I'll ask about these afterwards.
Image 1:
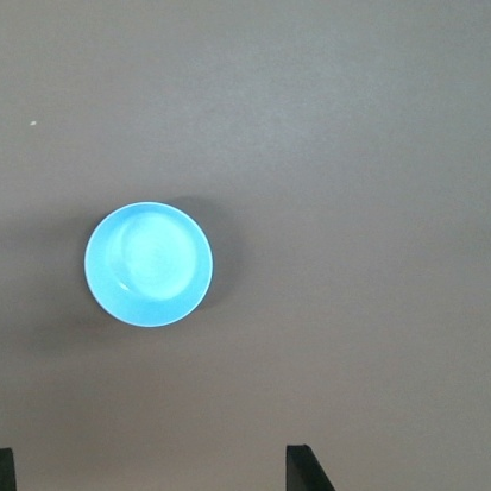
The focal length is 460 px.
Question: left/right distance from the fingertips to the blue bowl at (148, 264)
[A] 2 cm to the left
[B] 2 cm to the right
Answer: A

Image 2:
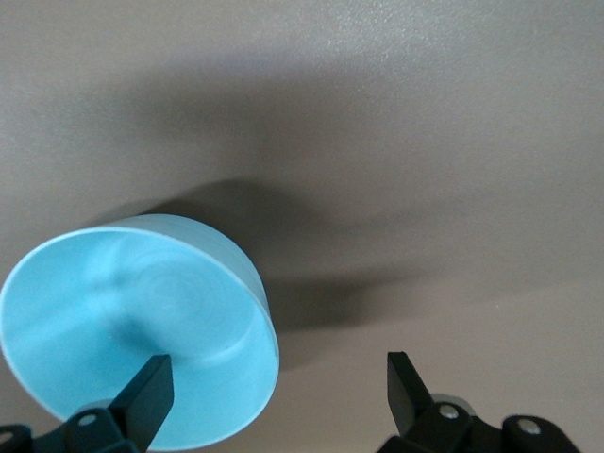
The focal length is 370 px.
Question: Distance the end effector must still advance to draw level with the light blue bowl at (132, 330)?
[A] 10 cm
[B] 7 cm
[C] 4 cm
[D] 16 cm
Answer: C

